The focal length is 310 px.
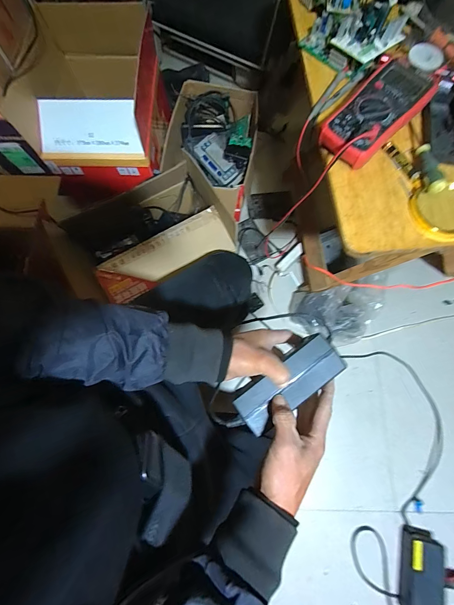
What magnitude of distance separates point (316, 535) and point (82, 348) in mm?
832

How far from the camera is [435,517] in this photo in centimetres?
80.5

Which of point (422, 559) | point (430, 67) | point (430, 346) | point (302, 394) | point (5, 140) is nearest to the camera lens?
point (302, 394)

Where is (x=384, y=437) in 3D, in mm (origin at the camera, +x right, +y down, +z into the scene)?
(434, 370, 857)

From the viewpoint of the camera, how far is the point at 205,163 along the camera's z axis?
931mm

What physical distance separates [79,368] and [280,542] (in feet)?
0.928

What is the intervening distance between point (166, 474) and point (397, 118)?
1.890 ft

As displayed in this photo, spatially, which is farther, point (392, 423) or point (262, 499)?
point (392, 423)

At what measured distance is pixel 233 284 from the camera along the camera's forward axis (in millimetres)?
626

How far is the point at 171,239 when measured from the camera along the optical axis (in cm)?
69.1

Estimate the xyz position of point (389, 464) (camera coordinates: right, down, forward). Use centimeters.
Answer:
(43.9, 43.3, 83.9)

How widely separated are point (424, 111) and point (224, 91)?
69.3cm

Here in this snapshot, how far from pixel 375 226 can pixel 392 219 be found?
0.089 ft

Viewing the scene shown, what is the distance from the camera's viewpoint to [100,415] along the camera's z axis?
1.145ft

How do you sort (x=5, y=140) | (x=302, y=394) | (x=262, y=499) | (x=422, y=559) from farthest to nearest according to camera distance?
(x=5, y=140), (x=422, y=559), (x=302, y=394), (x=262, y=499)

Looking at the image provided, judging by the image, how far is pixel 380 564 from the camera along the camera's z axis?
30.83 inches

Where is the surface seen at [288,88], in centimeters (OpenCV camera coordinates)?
(21.5, -75.4, 103.5)

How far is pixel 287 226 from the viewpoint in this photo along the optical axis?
1.017 meters

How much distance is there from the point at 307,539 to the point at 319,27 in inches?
45.21

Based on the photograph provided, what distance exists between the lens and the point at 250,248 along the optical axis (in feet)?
3.317

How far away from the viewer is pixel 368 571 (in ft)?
2.577

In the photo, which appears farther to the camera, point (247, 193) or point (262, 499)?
point (247, 193)

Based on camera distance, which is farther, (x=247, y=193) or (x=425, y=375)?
(x=247, y=193)
